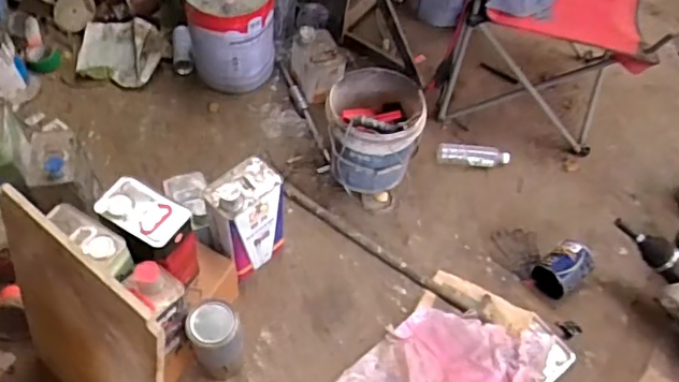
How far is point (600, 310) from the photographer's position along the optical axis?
60.31 inches

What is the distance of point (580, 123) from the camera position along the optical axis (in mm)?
1794

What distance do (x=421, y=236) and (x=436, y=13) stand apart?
76.2cm

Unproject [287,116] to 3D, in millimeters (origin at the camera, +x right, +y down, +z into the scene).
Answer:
(-150, -215, 1739)

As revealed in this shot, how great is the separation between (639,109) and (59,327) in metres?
1.602

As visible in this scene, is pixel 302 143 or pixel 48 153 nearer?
pixel 48 153

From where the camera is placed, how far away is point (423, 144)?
1.707 metres

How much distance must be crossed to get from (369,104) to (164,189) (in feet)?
1.913

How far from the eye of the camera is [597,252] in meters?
1.627

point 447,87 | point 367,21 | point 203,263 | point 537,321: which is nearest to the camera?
point 203,263

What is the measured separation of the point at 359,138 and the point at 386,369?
554mm

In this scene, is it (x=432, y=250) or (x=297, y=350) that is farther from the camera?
(x=432, y=250)

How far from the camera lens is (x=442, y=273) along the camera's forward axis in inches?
61.04

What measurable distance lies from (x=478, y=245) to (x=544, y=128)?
48.4 cm

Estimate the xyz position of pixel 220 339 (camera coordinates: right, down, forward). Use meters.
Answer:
(-0.234, 0.293, 1.188)

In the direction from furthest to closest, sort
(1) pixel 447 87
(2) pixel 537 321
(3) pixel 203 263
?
(1) pixel 447 87, (2) pixel 537 321, (3) pixel 203 263

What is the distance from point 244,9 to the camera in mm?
1566

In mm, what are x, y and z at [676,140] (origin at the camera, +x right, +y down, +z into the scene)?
(961, -146, 1722)

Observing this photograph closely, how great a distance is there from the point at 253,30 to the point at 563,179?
3.171 ft

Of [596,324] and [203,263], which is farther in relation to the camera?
[596,324]

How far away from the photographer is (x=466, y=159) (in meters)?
1.714

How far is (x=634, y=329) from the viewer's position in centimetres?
153.9

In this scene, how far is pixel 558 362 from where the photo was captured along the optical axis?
1449 mm
